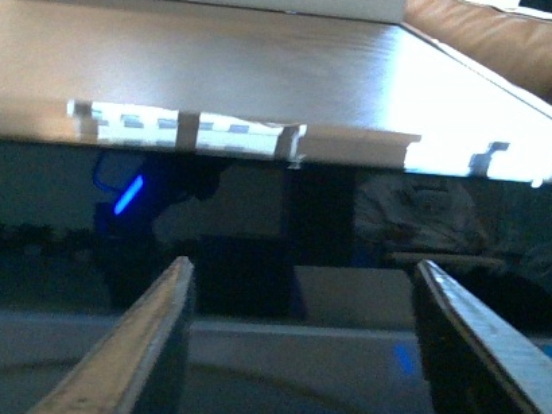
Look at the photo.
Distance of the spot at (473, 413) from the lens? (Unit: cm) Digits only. 8.0
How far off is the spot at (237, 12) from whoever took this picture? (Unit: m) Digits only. 0.574
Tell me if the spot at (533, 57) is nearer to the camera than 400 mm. Nope.
